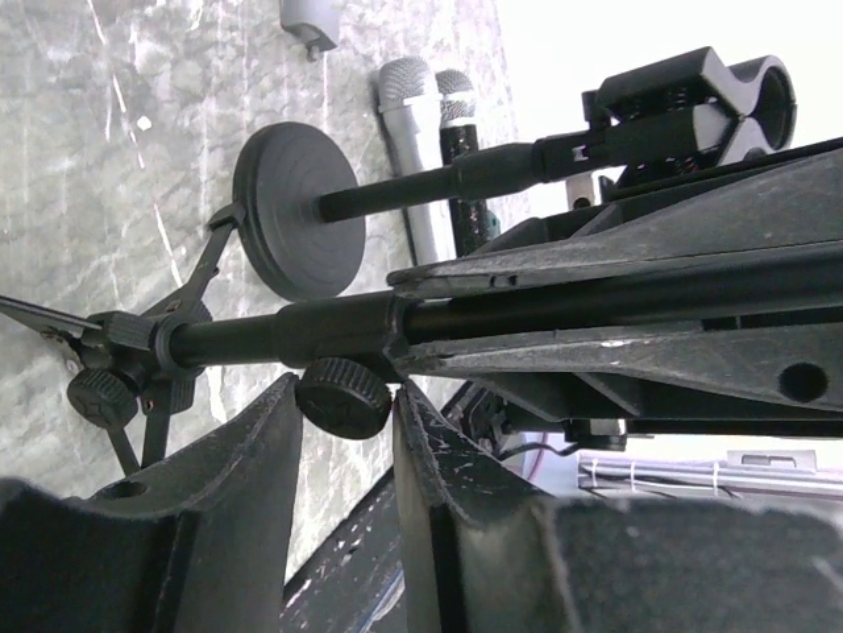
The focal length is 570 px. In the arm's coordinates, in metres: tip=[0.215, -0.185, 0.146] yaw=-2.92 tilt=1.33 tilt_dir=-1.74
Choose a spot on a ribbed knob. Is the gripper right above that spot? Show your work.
Ribbed knob: at (343, 398)
Spot straight below the gripper: (348, 386)
Offset right in the image ≈ -0.019 m
Offset up in the image ≈ -0.006 m
Image right, in the arm's axes = (cos(yaw), sin(yaw)) = (cos(-2.92), sin(-2.92)) = (-0.976, -0.220)
Image up, in the arm's axes = (-sin(yaw), cos(yaw)) = (0.220, -0.976)
Move = offset right * image right + offset up * image up = -0.019 * (-0.976, -0.220) + (-0.006) * (0.220, -0.976) = (0.017, 0.010) m
New position = tip + move = (0.215, -0.185) + (0.017, 0.010) = (0.232, -0.175) m
Distance to move = sqrt(0.017^2 + 0.010^2) = 0.01972 m
Lined up (within 0.02 m)? 0.01972 < 0.02, so yes
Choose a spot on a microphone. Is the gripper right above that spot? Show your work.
Microphone: at (408, 98)
Spot straight below the gripper: (348, 386)
Offset right in the image ≈ 0.202 m
Offset up in the image ≈ 0.236 m
Image right, in the arm's axes = (cos(yaw), sin(yaw)) = (cos(-2.92), sin(-2.92)) = (-0.976, -0.220)
Image up, in the arm's axes = (-sin(yaw), cos(yaw)) = (0.220, -0.976)
Move = offset right * image right + offset up * image up = 0.202 * (-0.976, -0.220) + 0.236 * (0.220, -0.976) = (-0.145, -0.275) m
New position = tip + move = (0.215, -0.185) + (-0.145, -0.275) = (0.070, -0.460) m
Distance to move = sqrt((-0.145)^2 + (-0.275)^2) = 0.311 m
Lined up (within 0.02 m)? 0.311 >= 0.02, so no
